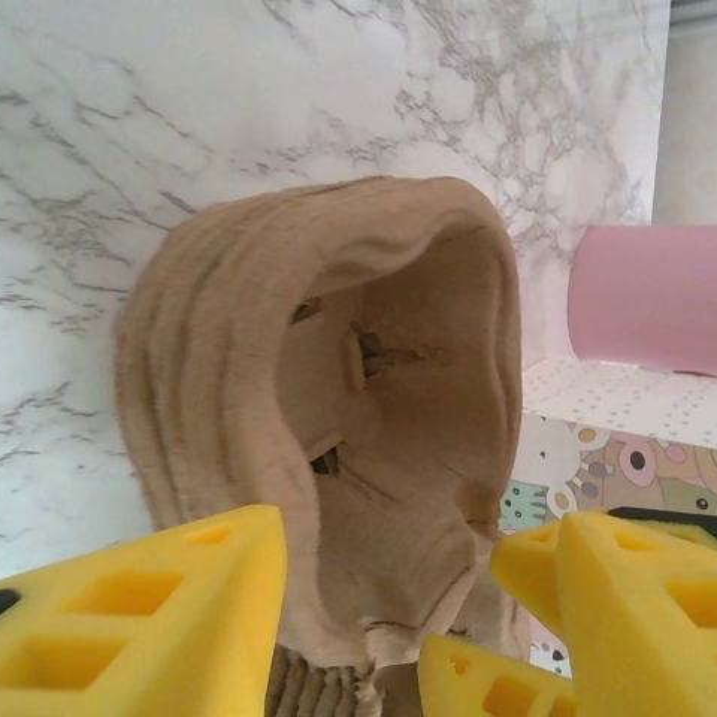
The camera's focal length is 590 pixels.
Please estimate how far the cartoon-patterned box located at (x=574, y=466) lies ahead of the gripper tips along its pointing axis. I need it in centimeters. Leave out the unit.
15.5
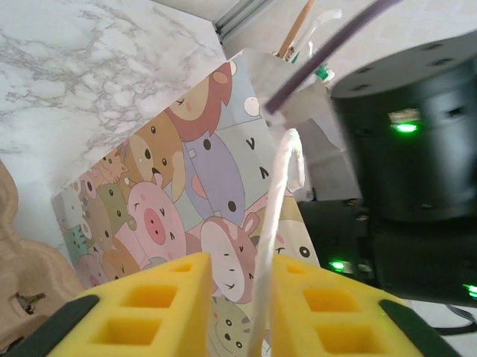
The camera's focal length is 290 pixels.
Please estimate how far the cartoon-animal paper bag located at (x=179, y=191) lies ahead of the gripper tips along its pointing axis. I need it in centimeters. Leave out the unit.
6.9
